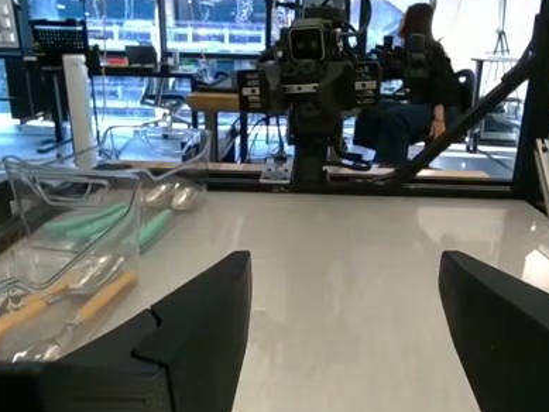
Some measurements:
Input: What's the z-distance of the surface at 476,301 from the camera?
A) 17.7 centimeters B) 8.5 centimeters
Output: B
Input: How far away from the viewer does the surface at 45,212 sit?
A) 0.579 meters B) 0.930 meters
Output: A
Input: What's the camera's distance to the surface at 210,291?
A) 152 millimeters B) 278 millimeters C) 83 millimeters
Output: C
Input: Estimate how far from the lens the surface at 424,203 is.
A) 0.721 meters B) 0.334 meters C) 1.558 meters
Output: A
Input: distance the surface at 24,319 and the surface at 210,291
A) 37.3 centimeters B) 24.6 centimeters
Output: A
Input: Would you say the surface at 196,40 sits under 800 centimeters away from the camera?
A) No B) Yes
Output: B
